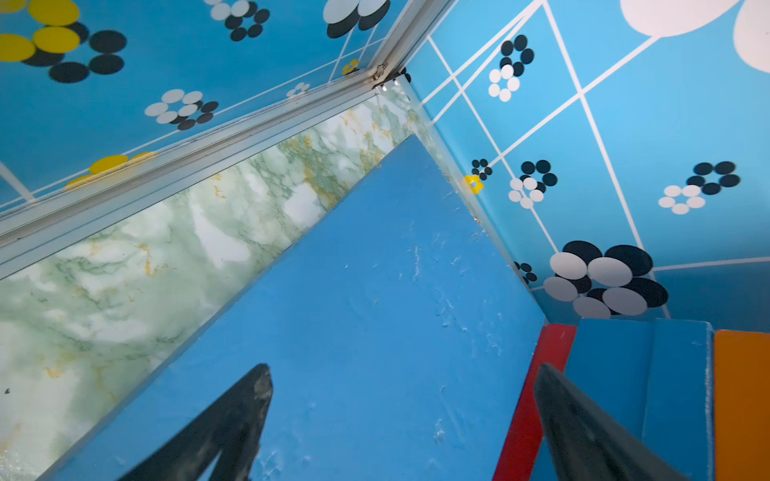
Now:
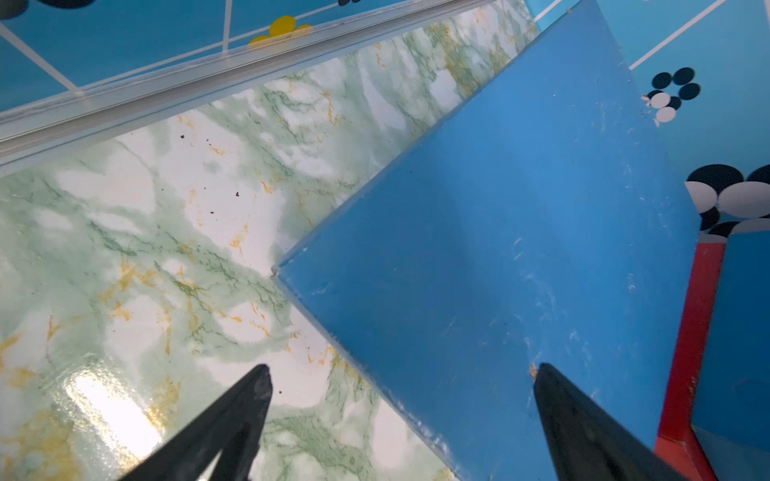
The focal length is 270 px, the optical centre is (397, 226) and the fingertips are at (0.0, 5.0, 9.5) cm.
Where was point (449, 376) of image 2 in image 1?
out of view
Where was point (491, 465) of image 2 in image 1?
out of view
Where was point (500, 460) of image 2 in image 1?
out of view
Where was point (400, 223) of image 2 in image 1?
out of view
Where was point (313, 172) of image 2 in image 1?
[120, 338]
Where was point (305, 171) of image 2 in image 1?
[108, 339]
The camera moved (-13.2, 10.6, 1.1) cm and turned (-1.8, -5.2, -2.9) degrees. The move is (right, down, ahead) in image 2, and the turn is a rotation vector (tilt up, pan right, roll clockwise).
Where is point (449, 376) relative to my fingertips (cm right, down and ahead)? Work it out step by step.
Match in image 1: out of view, so can't triangulate
Estimated depth ≈ 12.2 cm
Right of the camera ≈ 2.4 cm
Down from the camera ≈ 6.4 cm
From the fingertips = (right, down, depth) - fingertips = (2.4, 6.4, 12.2) - (0.0, 5.0, 9.5) = (2.4, 1.4, 2.7) cm
Would the fingertips close on that exact spot? no
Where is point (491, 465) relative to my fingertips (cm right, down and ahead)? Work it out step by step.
Match in image 1: out of view, so can't triangulate
Estimated depth ≈ 12.6 cm
Right of the camera ≈ 4.3 cm
Down from the camera ≈ 10.5 cm
From the fingertips = (right, down, depth) - fingertips = (4.3, 10.5, 12.6) - (0.0, 5.0, 9.5) = (4.3, 5.5, 3.1) cm
Would the fingertips close on that exact spot? no
